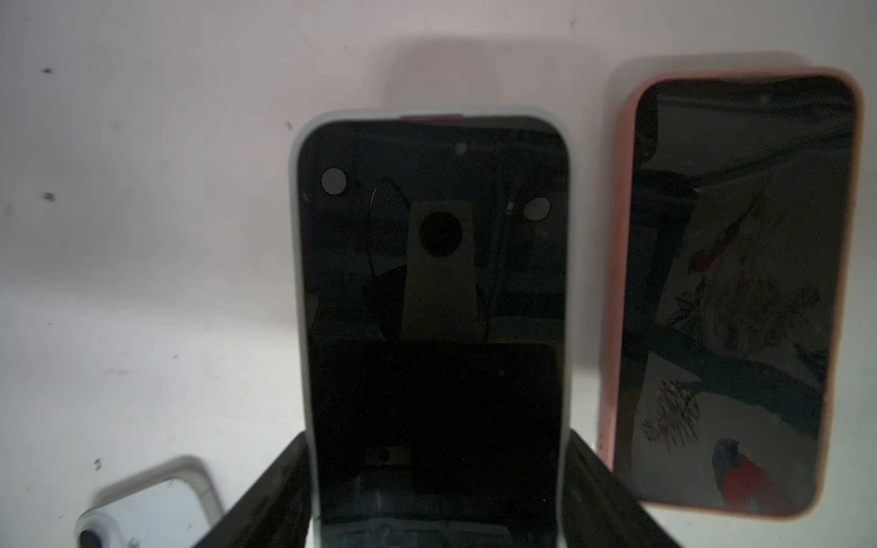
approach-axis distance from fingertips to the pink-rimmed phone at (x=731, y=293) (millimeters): 32
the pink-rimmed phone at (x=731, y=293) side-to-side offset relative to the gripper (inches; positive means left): -4
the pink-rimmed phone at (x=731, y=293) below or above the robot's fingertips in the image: above
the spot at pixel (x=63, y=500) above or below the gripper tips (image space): below
